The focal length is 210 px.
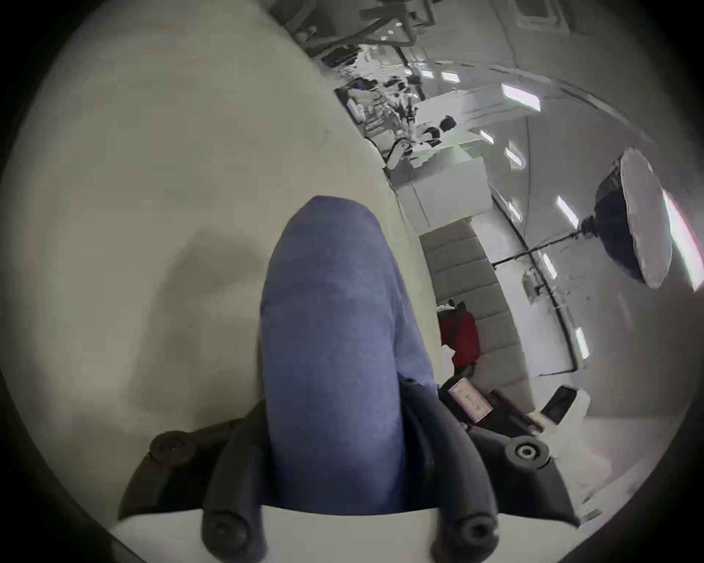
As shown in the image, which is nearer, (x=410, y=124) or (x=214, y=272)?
(x=214, y=272)

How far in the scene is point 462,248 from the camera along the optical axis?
3.467ft

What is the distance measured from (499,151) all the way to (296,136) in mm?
8357

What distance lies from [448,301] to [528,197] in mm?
8371

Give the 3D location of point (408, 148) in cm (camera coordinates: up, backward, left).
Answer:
(184.3, -242.9, -76.6)

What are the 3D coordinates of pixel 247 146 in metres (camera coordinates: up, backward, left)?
(0.107, -0.129, 0.083)

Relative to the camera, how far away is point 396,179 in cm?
311.4

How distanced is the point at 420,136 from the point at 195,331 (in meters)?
2.994

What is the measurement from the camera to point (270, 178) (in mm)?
147

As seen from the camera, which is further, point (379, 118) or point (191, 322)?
point (379, 118)

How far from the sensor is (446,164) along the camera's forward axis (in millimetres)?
2693

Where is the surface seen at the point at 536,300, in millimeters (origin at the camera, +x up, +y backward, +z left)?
(-583, -4883, -5787)

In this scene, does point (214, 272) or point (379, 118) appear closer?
point (214, 272)

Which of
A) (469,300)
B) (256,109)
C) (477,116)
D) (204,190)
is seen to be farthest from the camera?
(477,116)

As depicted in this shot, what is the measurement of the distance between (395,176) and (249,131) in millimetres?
3558

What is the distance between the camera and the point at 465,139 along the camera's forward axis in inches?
106.42

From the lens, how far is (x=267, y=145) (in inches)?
6.00

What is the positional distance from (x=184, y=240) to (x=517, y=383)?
1046mm

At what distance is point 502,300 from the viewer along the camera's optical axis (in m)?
0.827

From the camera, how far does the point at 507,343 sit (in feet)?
2.394

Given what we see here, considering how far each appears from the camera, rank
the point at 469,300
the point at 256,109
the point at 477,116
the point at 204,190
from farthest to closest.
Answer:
the point at 477,116 > the point at 469,300 > the point at 256,109 > the point at 204,190

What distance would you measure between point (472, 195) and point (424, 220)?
92.2 cm

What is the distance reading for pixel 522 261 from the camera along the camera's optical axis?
5613 mm
